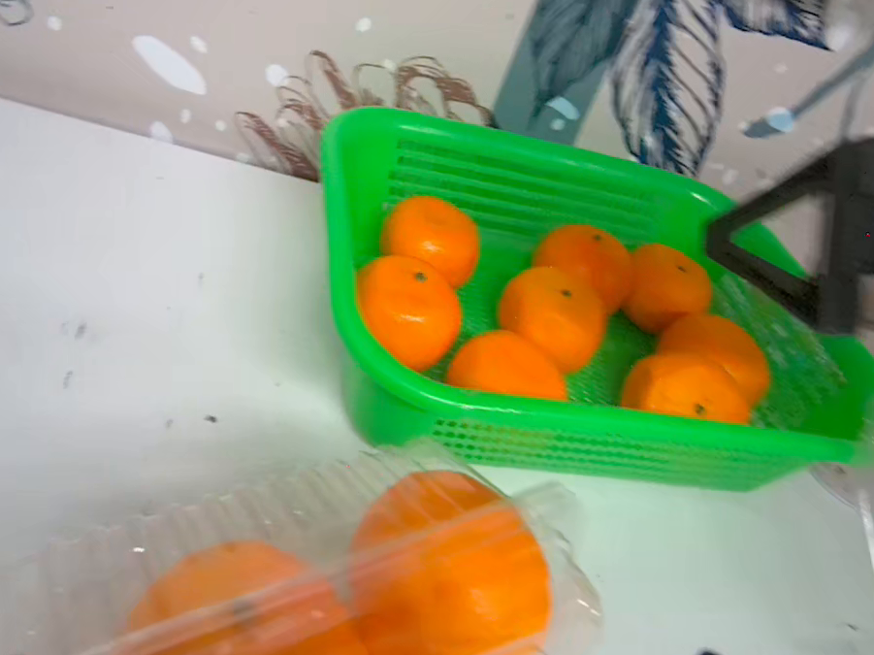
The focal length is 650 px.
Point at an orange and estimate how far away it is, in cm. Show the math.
Position in the image: (405, 299)
Edges: (366, 265), (448, 348)
Size in the image = √((448 − 366)² + (348 − 265)²) = 117 px
Actual size ≈ 7.2 cm
Distance = focal length × actual size ÷ size in the image = 650 × 7.2 ÷ 117 = 40.0 cm
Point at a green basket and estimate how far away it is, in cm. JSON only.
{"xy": [529, 186], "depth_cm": 53.6}
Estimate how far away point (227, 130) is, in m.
0.59
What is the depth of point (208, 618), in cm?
18.5
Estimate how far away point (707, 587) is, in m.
0.40
